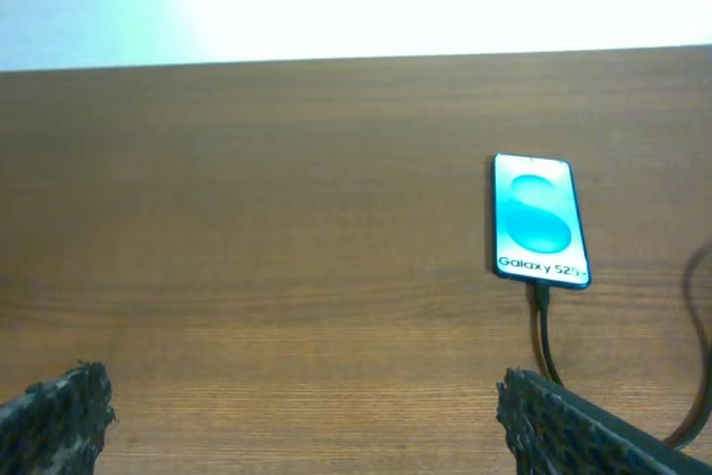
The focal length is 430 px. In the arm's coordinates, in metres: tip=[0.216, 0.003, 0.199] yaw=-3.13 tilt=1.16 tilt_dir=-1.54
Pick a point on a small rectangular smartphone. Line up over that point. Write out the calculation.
Small rectangular smartphone: pixel (538, 238)
Spot straight below the gripper: below the image
Gap right in the image ≈ 0.193 m
Gap up in the image ≈ 0.212 m
Image right, in the arm's axes = (cos(yaw), sin(yaw)) = (cos(-3.13), sin(-3.13)) = (-1.000, -0.012)
Image up, in the arm's axes = (-sin(yaw), cos(yaw)) = (0.012, -1.000)
Move = gap right * image right + gap up * image up = 0.193 * (-1.000, -0.012) + 0.212 * (0.012, -1.000) = (-0.190, -0.214) m
New position = tip + move = (0.216, 0.003) + (-0.190, -0.214) = (0.026, -0.211) m
Distance to move = sqrt((-0.190)^2 + (-0.214)^2) = 0.286 m
Already lined up (within 0.02 m)? 0.286 >= 0.02, so no
